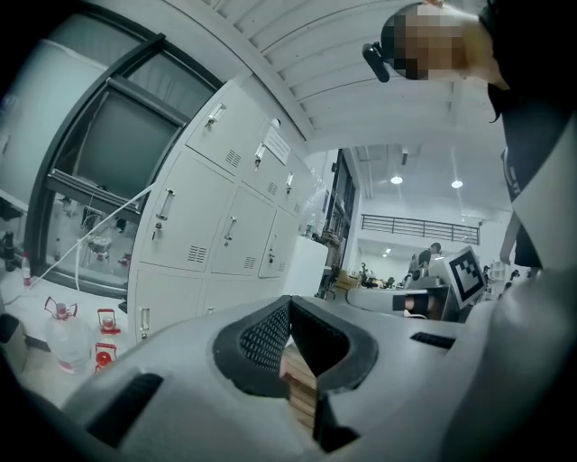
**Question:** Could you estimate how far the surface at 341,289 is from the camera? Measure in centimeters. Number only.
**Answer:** 392.8

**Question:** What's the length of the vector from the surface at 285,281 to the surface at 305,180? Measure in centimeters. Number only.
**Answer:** 83.1

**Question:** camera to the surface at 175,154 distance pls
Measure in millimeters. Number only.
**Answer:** 381

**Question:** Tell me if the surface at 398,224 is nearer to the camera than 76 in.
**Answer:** No.

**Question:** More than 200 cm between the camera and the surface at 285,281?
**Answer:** No.

